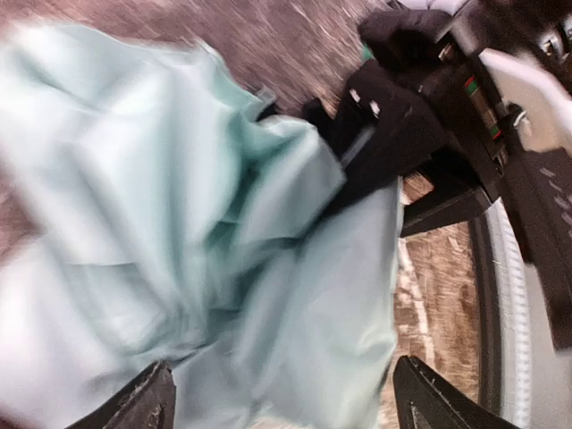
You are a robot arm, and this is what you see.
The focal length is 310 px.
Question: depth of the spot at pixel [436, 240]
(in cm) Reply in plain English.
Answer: It's roughly 23.1 cm from the lens.

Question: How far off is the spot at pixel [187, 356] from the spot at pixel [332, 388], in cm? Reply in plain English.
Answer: Around 6.9 cm.

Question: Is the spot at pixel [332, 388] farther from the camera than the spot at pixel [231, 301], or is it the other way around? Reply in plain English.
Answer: I'd go with the spot at pixel [231, 301].

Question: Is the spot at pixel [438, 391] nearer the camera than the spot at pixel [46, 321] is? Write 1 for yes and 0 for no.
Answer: 1

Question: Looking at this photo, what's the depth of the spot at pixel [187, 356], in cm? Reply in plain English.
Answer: Maybe 12.1 cm.

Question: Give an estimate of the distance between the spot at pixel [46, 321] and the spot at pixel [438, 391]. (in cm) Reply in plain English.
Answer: roughly 14.9 cm

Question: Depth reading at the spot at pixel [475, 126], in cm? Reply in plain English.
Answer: It's 9.2 cm away.

